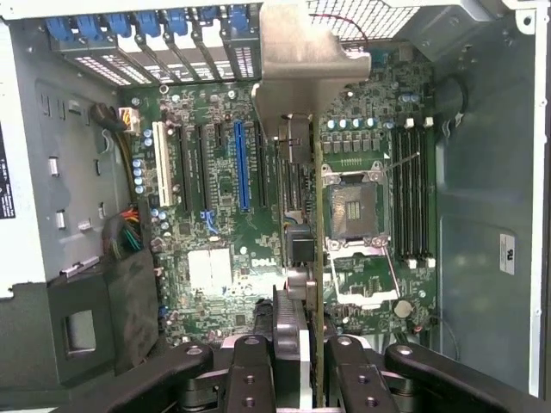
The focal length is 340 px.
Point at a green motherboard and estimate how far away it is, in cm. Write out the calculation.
Location: (245, 231)
Endpoints: (152, 227), (434, 186)
Span in the image = sqrt((434 - 152)^2 + (227 - 186)^2) = 285 px
Real span ≈ 30.6 cm
Distance = focal length * real span / span in the image = 340 * 30.6 / 285 = 36.5 cm
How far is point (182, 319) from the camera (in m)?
0.376
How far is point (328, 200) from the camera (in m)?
0.363
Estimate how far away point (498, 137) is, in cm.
26.3
